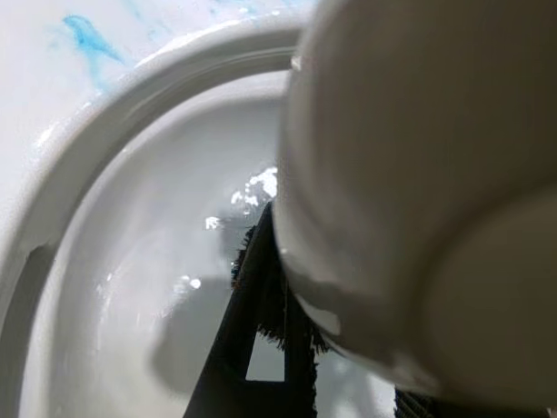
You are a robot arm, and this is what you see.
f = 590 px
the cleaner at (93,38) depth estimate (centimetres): 25
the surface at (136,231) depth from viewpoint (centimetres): 36
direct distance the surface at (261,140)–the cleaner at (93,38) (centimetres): 13
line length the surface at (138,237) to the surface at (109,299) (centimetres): 4
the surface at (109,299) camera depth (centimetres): 36
